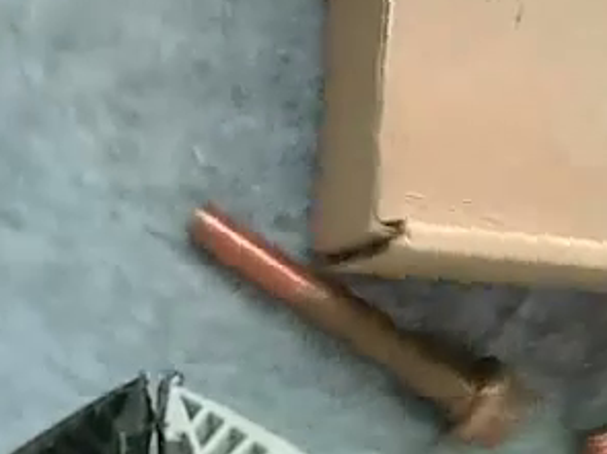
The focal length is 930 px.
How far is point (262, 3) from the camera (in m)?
0.204
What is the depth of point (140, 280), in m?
0.197
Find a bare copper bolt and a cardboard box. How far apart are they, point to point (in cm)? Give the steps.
Bare copper bolt: pixel (480, 397), depth ≈ 19.2 cm
Cardboard box: pixel (599, 19), depth ≈ 20.7 cm
Difference across the image ≈ 8.7 cm
Depth difference = 20.7 - 19.2 = 1.5 cm
Total distance = sqrt(difference across the image^2 + depth difference^2) = sqrt(8.7^2 + 1.5^2) = 8.8 cm
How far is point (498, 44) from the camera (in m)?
0.204
